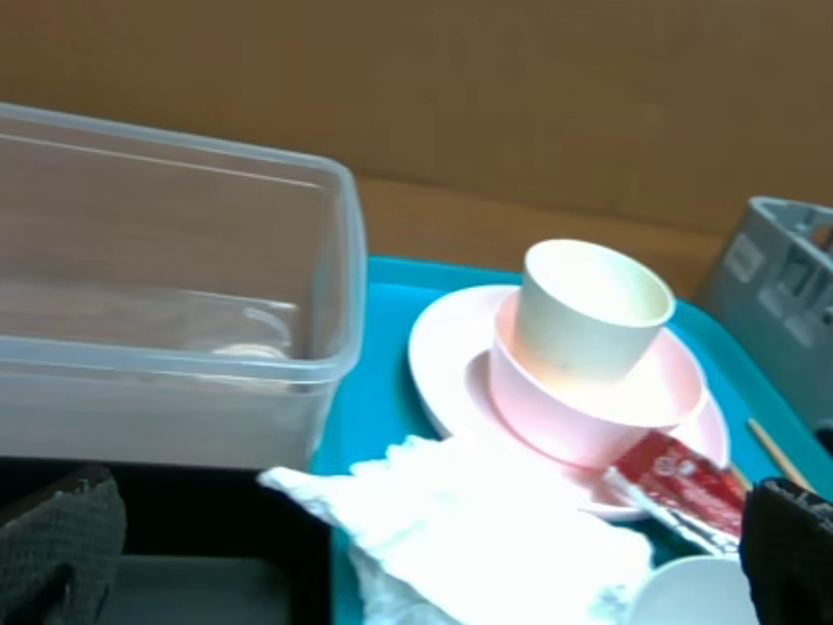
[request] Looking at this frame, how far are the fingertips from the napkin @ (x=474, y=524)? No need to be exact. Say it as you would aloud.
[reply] sixteen centimetres
